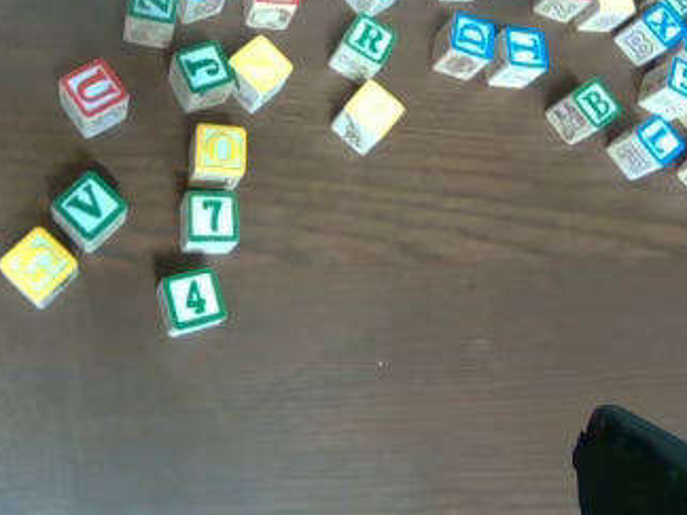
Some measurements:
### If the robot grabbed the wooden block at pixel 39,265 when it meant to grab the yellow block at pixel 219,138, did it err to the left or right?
left

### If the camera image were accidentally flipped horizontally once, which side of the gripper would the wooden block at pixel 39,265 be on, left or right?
right

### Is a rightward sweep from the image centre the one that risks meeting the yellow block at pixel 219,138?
no

